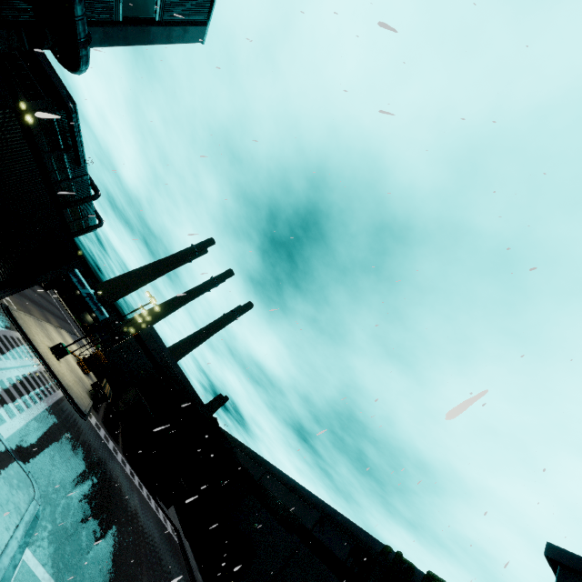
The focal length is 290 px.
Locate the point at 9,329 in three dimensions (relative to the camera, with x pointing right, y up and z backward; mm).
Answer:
(-19797, -2719, -20469)

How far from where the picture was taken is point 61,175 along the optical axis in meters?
44.5

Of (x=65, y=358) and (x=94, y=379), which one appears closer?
(x=65, y=358)

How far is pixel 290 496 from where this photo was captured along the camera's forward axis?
28922mm

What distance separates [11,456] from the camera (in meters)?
10.0

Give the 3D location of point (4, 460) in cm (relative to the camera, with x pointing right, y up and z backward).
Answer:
(-937, -554, -950)

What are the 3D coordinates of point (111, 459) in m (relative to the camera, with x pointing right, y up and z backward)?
(-14.69, -13.79, -23.80)

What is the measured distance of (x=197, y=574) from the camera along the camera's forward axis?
2492cm

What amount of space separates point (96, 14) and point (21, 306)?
96.9ft

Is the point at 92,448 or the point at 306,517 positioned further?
the point at 306,517

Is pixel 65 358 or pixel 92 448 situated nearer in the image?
pixel 92 448

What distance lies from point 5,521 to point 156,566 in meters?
14.4

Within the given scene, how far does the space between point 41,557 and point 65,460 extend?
25.0 feet

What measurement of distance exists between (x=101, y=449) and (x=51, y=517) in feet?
47.4

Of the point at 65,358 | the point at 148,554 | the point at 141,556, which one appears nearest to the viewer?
the point at 141,556

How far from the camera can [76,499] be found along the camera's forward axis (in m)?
13.4

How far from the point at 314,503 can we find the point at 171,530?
46.2ft

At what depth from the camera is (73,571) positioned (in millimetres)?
9734

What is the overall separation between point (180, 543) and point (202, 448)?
8.77 m

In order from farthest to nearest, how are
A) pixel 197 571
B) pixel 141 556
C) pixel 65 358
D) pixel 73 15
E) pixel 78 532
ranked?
pixel 65 358 → pixel 197 571 → pixel 141 556 → pixel 78 532 → pixel 73 15

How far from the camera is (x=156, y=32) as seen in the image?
12883 mm

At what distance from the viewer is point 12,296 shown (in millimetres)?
28141

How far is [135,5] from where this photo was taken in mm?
11727
